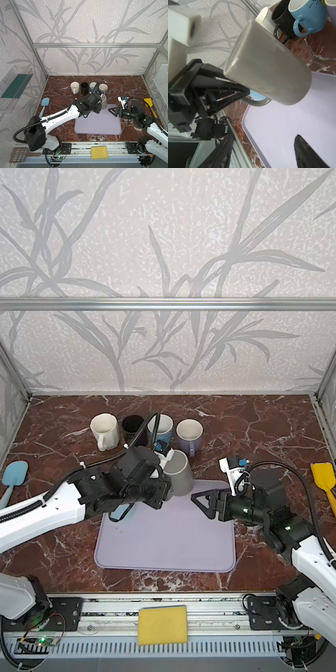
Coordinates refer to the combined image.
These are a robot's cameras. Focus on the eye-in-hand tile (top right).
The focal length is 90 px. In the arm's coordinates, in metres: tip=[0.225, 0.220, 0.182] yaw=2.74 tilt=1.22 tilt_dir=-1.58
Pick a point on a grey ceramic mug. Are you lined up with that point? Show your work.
Grey ceramic mug: pixel (269, 65)
Where the gripper would land if lowered vertically: (321, 144)
Error right in the picture ≈ 0.027 m (measured in the arm's xy plane; from this camera angle, the point appears left of the landing spot)
Error up in the picture ≈ 0.068 m
Picture right, in the arm's axes = (cos(yaw), sin(yaw)) = (cos(2.74), sin(2.74)) = (-0.920, 0.391)
Picture up, in the arm's axes = (-sin(yaw), cos(yaw)) = (-0.391, -0.920)
Move = error right · picture right + error up · picture up = 0.027 · (-0.920, 0.391) + 0.068 · (-0.391, -0.920) = (-0.051, -0.052) m
New position = tip + move = (0.225, 0.220) + (-0.051, -0.052) = (0.174, 0.168) m
Distance to move = √((-0.051)² + (-0.052)²) = 0.073 m
Lined up (within 0.02 m)? 0.073 ≥ 0.02, so no
